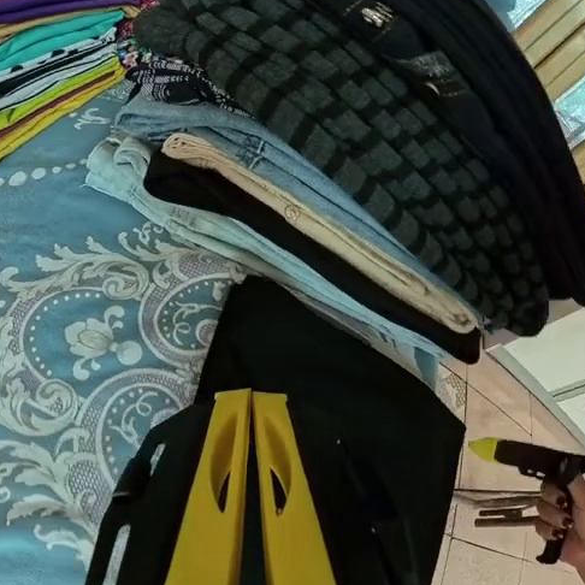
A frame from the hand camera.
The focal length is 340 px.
For the point at (112, 204) versus the point at (407, 249), closer to the camera is the point at (407, 249).
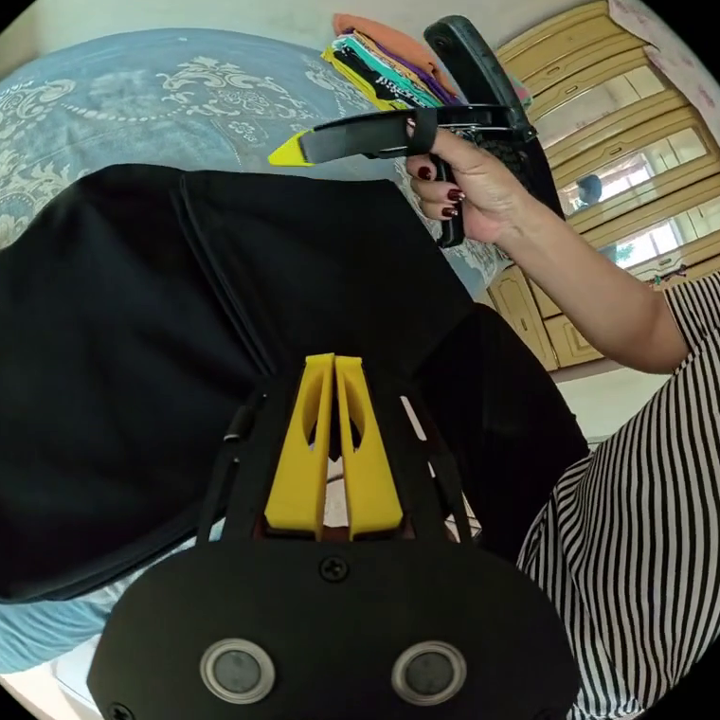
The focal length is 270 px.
For the point at (478, 384) versus the point at (301, 252), closer to the camera is the point at (301, 252).
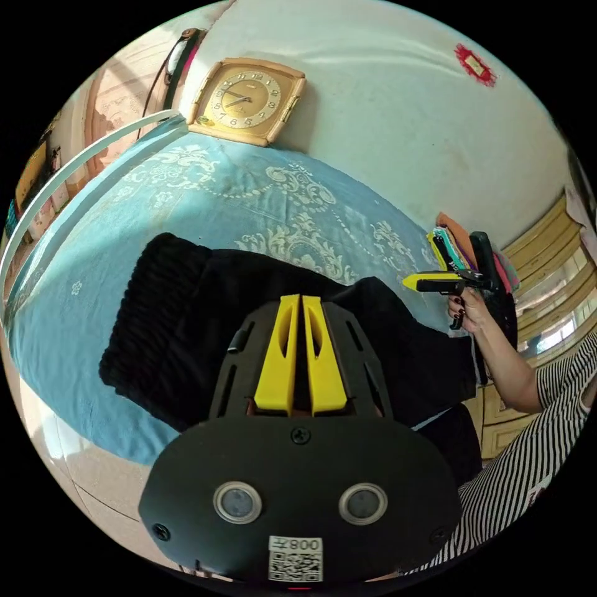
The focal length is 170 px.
For the point at (438, 252) versus the point at (295, 149), closer to the camera is the point at (295, 149).
